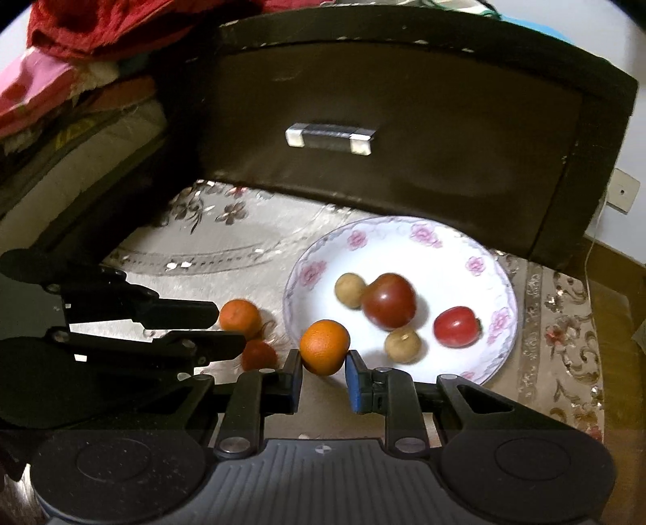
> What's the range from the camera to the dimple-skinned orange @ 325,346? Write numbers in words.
fourteen centimetres
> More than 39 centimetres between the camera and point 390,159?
no
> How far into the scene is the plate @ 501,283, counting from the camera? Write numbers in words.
twenty-two centimetres
